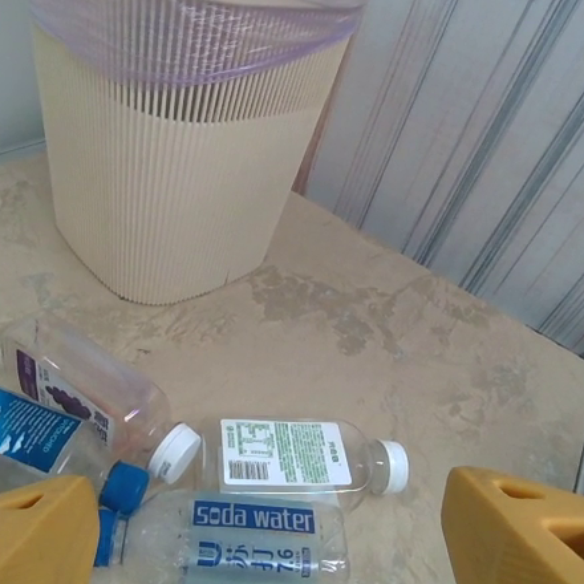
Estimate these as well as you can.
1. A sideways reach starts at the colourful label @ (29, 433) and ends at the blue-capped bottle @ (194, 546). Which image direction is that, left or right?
right
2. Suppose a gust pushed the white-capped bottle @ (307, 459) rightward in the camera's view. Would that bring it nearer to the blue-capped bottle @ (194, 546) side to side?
no
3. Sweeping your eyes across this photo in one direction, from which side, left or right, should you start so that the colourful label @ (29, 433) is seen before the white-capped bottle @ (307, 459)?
left
